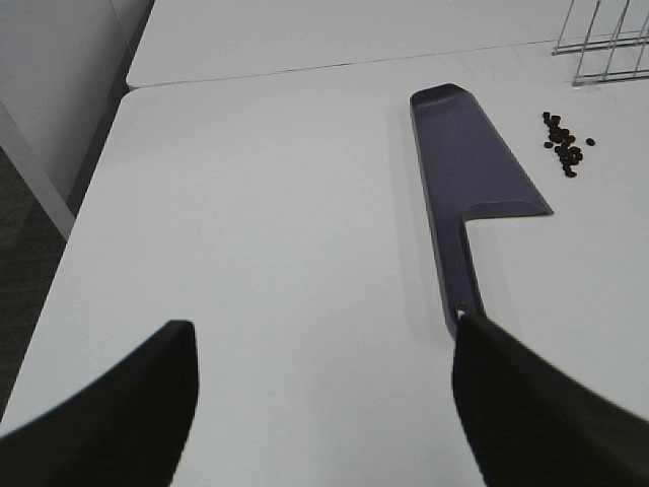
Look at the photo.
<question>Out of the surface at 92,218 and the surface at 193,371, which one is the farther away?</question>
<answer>The surface at 92,218</answer>
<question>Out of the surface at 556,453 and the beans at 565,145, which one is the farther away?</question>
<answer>The beans at 565,145</answer>
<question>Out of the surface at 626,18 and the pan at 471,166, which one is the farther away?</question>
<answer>The surface at 626,18</answer>
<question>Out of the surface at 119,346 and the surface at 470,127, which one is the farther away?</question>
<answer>The surface at 470,127</answer>
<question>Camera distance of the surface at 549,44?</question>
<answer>67.7 cm</answer>
